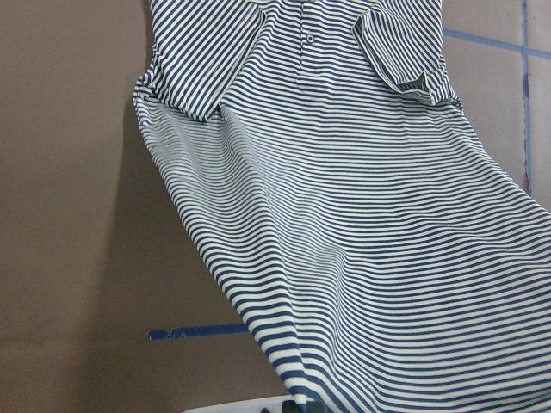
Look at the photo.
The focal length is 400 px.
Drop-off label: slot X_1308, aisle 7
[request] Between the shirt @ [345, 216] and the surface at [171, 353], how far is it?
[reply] 9.1 inches
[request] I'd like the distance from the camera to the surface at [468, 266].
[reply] 14.7 inches
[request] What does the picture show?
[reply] A striped shirt with a buttoned placket is spread out on a brown surface marked with blue lines.
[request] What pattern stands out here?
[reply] There are narrow dark blue and white stripes.
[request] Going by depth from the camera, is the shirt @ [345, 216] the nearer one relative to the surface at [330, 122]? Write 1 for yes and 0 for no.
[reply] 1
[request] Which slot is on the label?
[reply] Slot X_1308
